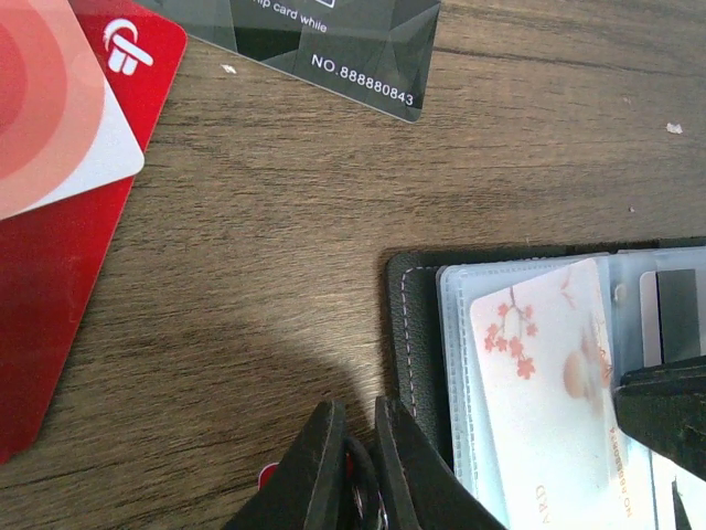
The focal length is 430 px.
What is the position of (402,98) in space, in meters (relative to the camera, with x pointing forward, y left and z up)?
(0.108, -0.011, 0.042)

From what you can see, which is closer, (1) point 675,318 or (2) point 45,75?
(2) point 45,75

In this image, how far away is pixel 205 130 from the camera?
9.0cm

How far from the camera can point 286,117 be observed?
9.6 centimetres

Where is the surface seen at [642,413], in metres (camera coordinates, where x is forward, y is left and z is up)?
(0.116, -0.077, -0.039)

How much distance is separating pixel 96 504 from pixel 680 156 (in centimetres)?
19.8

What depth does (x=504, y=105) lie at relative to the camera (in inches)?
4.78

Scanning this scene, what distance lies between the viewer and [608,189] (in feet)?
0.449

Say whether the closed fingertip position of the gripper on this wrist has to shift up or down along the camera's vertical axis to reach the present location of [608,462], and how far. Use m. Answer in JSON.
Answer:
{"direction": "down", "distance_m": 0.018}

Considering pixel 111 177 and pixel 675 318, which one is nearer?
pixel 111 177

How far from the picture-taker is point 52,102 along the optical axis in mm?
78

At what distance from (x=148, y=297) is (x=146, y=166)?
26 mm

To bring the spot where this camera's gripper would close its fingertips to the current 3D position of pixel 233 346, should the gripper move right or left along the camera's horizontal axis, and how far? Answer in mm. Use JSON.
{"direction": "left", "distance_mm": 27}

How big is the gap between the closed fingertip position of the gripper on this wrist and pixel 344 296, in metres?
0.029

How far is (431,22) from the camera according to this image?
11.3 centimetres

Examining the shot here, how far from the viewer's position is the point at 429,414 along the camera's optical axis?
10.1 cm

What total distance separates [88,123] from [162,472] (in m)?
0.068

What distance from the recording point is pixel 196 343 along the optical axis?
3.44 inches

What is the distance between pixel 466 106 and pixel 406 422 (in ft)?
0.274

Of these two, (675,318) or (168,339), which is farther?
(675,318)

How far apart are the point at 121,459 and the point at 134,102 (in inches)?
2.71

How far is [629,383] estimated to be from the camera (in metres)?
0.123

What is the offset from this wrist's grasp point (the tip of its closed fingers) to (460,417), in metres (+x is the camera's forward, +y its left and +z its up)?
(0.004, -0.023, 0.001)

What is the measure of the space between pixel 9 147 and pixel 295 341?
6.4 cm

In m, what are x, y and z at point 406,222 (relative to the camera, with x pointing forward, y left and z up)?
(0.107, -0.012, 0.011)
